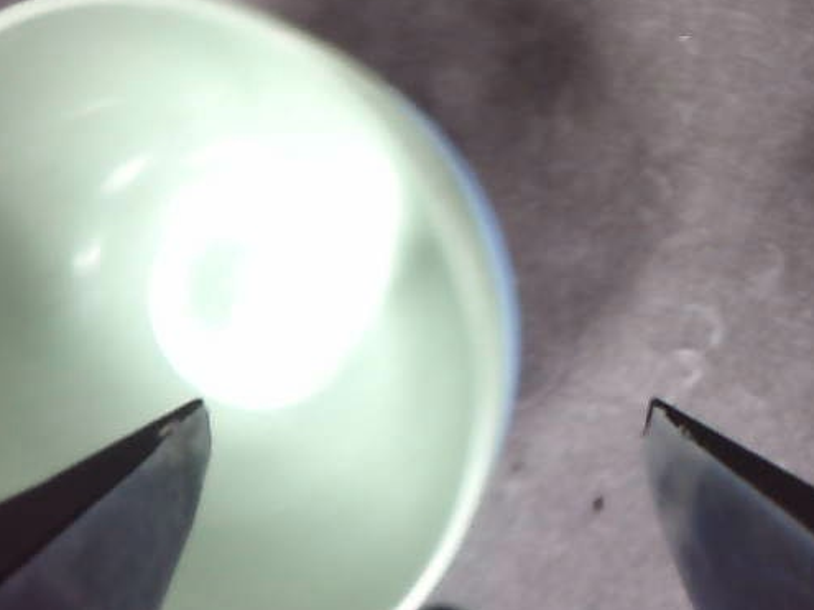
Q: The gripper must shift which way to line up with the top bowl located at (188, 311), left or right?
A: The top bowl located at (188, 311)? left.
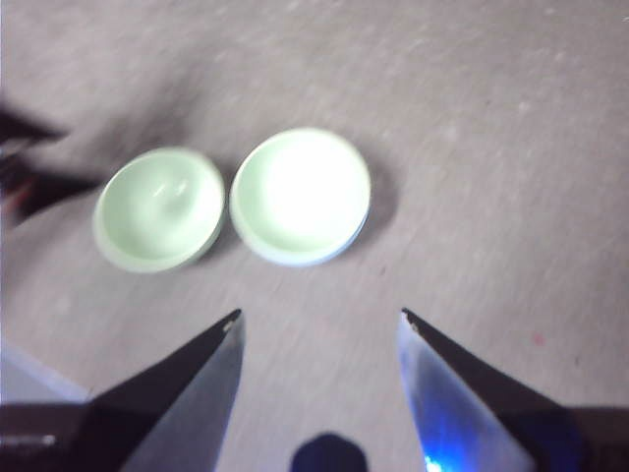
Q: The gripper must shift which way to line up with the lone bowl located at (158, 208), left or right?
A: The lone bowl located at (158, 208)? left.
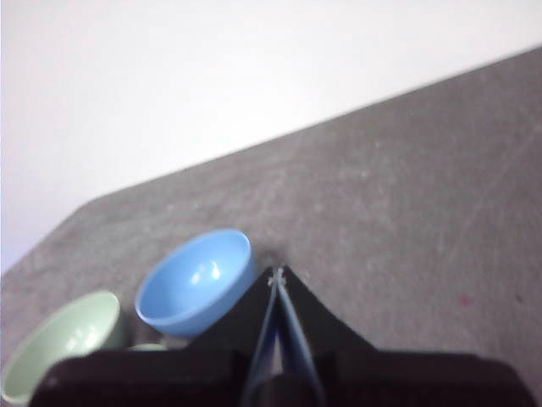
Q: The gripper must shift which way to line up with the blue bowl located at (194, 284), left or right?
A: The blue bowl located at (194, 284)? left.
